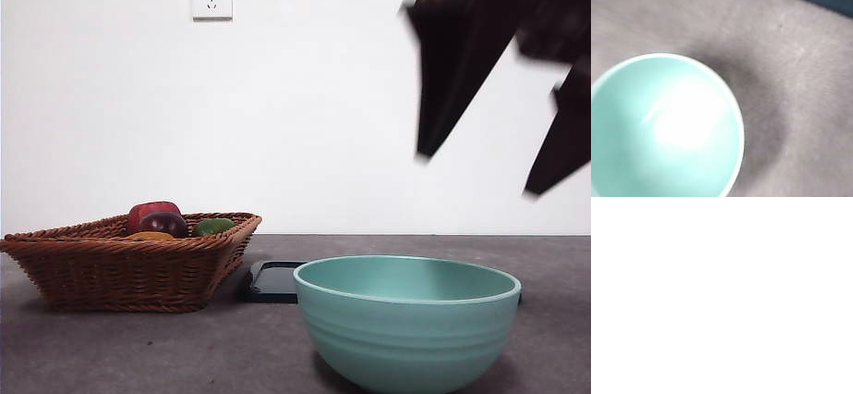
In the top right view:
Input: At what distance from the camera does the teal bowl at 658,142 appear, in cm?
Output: I'd say 28.9 cm.
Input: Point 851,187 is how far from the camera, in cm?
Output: 26.0 cm from the camera.
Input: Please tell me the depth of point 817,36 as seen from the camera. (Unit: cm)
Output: About 28.3 cm from the camera.
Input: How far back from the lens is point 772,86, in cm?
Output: I'd estimate 28.4 cm.
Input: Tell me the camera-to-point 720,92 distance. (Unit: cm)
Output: I'd estimate 25.0 cm.
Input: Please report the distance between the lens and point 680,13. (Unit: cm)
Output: About 30.9 cm.
